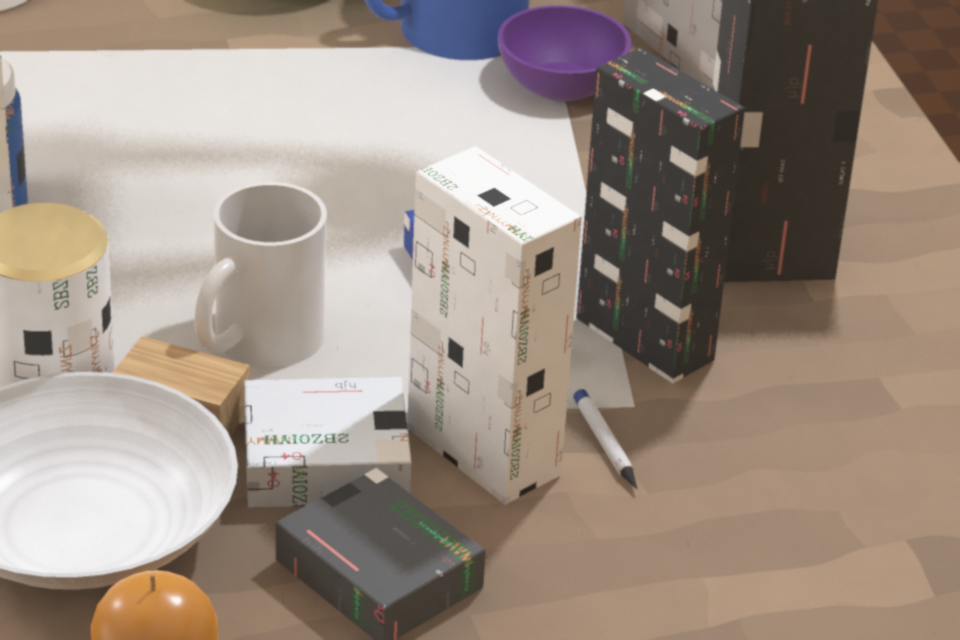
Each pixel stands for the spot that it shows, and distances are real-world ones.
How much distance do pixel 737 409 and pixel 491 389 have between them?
0.605 ft

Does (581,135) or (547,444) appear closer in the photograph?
(547,444)

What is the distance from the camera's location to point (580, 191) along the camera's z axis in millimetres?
1735

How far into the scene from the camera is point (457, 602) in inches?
55.55

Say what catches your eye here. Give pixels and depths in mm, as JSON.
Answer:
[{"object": "can", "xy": [53, 293], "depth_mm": 1456}, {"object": "bowl", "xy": [560, 49], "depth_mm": 1860}]

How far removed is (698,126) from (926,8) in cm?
230.8

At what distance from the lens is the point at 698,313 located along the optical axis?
5.101 feet

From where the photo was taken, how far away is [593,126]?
1537mm

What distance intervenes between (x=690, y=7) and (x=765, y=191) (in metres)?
0.25

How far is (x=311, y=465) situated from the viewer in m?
1.45

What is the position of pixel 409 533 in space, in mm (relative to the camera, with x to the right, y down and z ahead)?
(-38, 114, 1413)

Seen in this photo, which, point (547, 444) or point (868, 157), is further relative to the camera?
point (868, 157)

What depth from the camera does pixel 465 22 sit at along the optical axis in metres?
1.84

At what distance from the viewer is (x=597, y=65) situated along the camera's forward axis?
184.9cm

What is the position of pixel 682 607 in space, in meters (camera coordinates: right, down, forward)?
(0.108, 0.154, 1.417)

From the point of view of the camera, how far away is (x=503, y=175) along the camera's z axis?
142.2 cm

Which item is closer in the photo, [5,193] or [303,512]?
[303,512]

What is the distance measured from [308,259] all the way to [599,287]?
0.18 metres
